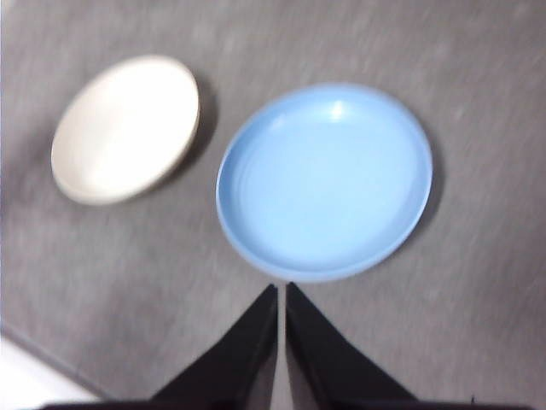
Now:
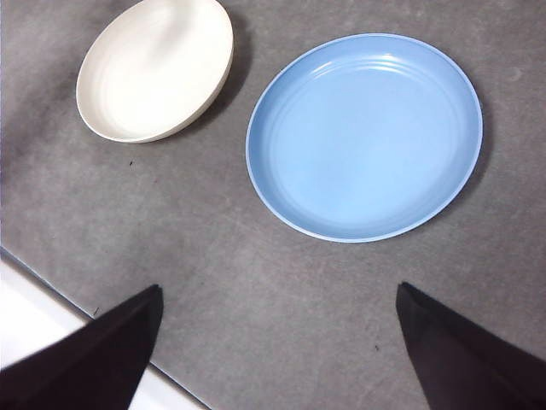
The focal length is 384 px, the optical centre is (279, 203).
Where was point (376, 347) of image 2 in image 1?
hidden
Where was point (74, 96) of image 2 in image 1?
[49, 160]
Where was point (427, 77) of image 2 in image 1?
[379, 120]
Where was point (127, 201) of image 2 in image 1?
[105, 257]
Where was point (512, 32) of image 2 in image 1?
[451, 74]
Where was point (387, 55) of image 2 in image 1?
[342, 102]
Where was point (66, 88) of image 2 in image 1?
[41, 154]
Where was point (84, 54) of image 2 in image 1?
[59, 120]
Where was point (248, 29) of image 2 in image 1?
[213, 90]
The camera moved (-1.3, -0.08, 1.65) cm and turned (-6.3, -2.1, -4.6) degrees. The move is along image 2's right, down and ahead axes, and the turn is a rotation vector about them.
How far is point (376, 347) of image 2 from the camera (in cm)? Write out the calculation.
Match in image 1: hidden, so can't triangulate
Estimated depth ~ 29.4 cm
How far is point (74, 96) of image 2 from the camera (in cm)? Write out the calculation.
Match in image 1: (49, 160)
Lens distortion: small
Corrected for the turn = (49, 160) rotated by (6.3, 2.1, 4.6) degrees = (69, 100)
Shift in x = 69 - 74 = -5 px, too small to triangulate
Estimated depth ~ 49.4 cm
